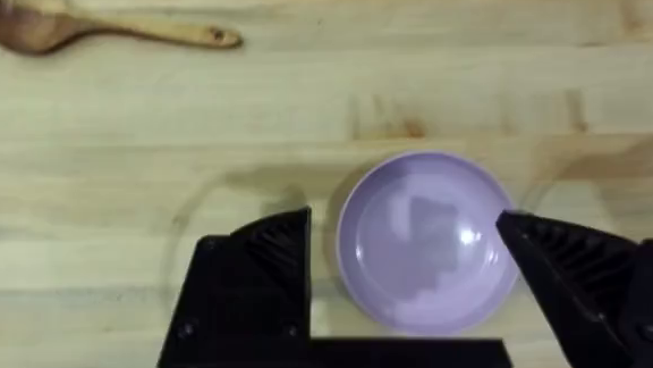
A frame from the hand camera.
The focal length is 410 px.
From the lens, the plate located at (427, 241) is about 413 mm away.
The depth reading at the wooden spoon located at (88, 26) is 404 mm.
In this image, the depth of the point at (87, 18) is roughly 406 mm.
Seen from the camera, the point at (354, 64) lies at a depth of 422 mm.
